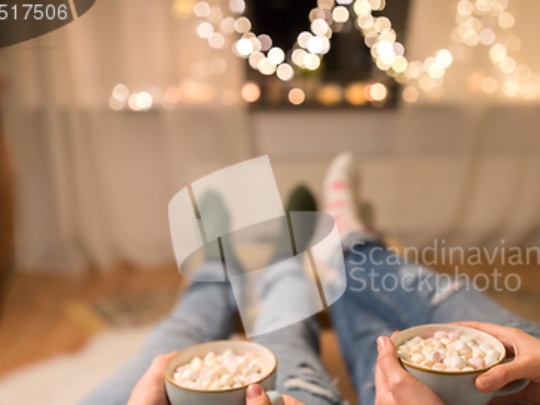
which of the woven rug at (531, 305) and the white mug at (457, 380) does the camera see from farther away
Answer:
Probably the woven rug.
